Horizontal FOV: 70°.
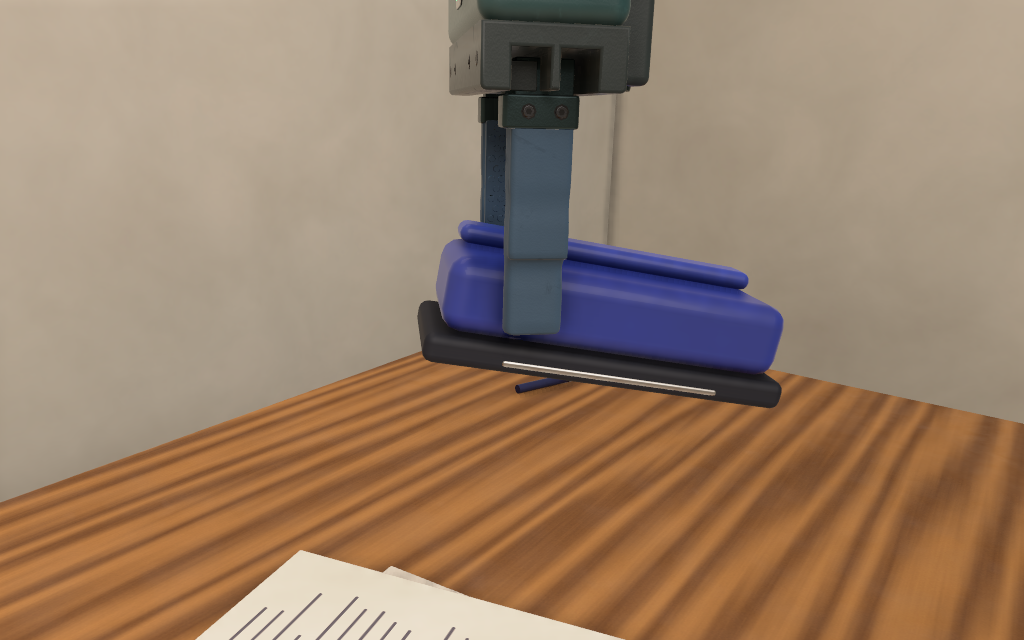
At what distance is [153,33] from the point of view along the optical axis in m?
1.153

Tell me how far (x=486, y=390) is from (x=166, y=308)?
0.645m

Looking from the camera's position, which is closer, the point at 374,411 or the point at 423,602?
the point at 423,602

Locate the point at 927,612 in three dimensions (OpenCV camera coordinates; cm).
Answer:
(31.1, 21.9, 54.6)

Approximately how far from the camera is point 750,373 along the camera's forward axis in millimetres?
301

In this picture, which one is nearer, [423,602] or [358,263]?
[423,602]

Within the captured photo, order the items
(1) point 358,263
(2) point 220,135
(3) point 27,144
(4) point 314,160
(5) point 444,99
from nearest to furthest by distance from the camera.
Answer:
1. (3) point 27,144
2. (2) point 220,135
3. (4) point 314,160
4. (1) point 358,263
5. (5) point 444,99

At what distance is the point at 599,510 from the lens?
0.674 metres

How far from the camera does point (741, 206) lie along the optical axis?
2.245 meters

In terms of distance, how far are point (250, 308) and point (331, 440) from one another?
2.238 ft

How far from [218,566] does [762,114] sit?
6.616 feet

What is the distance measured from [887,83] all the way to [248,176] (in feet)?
5.417

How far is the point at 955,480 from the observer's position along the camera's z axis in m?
0.749

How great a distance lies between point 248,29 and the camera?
1.285m

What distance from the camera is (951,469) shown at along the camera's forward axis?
0.773 m

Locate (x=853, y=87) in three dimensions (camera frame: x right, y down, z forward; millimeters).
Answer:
(936, -638, 1999)

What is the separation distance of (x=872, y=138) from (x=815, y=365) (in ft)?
2.215

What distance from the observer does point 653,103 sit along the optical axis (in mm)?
2338

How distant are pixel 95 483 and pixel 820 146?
1.991 m

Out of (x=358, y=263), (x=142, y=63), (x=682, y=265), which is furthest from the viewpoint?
(x=358, y=263)

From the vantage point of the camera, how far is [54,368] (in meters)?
1.122

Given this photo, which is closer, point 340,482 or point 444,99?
point 340,482

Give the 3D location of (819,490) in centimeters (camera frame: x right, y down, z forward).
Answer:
(30.4, 16.9, 72.2)
